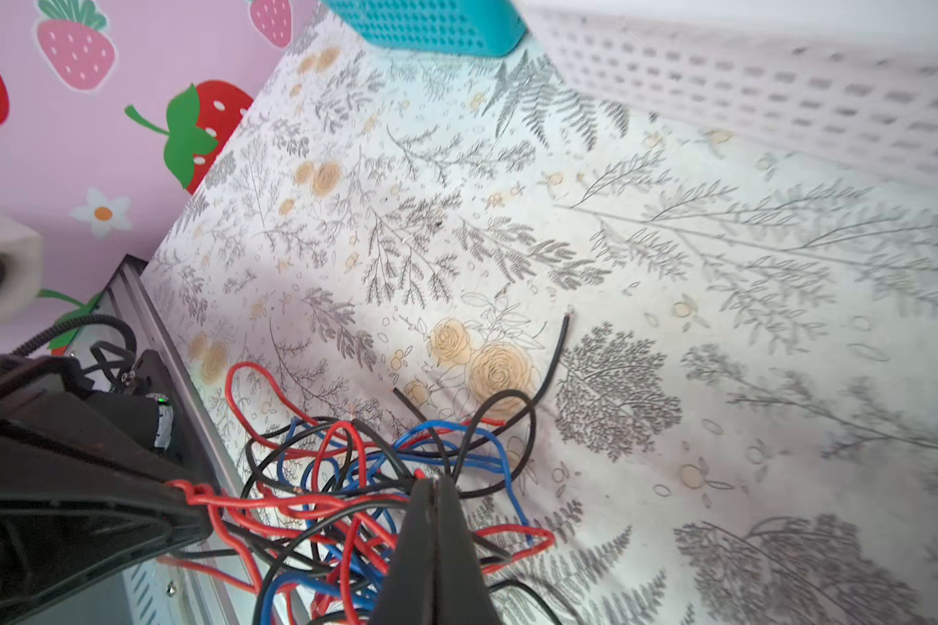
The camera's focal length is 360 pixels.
The white basket @ (862, 106) stays put while the floral-printed table cover @ (425, 202) is moved to it. Is that move closer to the camera or farther from the camera? closer
Which horizontal way, in image terms, does the white basket @ (862, 106) need to be moved to align with the gripper? left
From the camera's view, to reach the white basket @ (862, 106), which way must the floral-printed table cover @ (425, 202) travel horizontally? right
which way does the teal basket @ (410, 14) need to move to get to the white basket @ (862, 106)? left or right? right
Image-space vertical direction of the floral-printed table cover @ (425, 202) relative to the teal basket @ (410, 14): up or down? down
Toward the white basket @ (862, 106): does the teal basket @ (410, 14) go closer to the camera or farther from the camera? closer
Quick question: up or down in the image to get the gripper closer to the white basket @ (862, 106)? up
